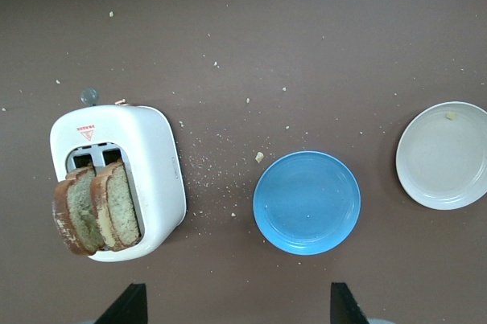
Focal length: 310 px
TCP lateral offset to the blue plate near (307, 195) (centimetres; positive means right): 10.1
the slice near (73, 214) forward separation from the jaw tips along the approach axis (centimetres): 20.8
fingertip distance (the toaster near (100, 135)) (centimetres): 34.4
the slice near (73, 214) sideways distance from gripper (centimetres; use signs: + is right): -21.4
sensor-to-blue plate near (307, 195) distance (centimetres): 59.1
